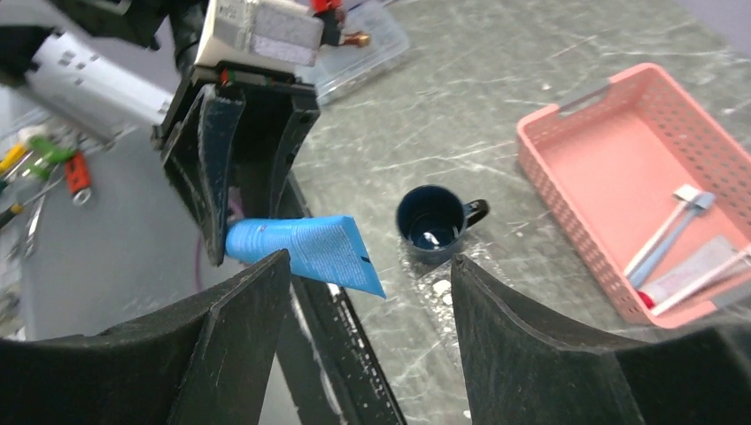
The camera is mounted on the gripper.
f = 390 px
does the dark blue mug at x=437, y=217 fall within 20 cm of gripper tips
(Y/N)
N

